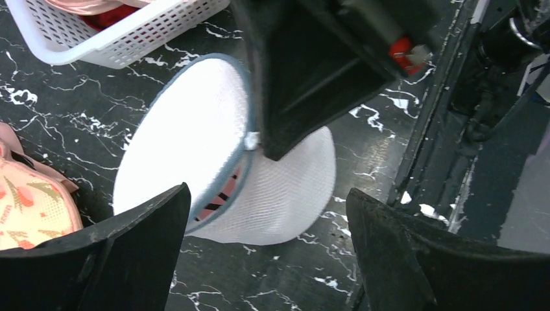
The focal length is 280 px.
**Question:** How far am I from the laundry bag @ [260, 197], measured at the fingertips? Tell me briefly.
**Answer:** The fingertips are 53 millimeters from the laundry bag @ [260, 197].

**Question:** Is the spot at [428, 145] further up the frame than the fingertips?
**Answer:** Yes.

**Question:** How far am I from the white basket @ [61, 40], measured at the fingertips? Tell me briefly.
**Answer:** The fingertips are 341 millimeters from the white basket @ [61, 40].

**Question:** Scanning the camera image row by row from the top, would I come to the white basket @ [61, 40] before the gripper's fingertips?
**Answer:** Yes.

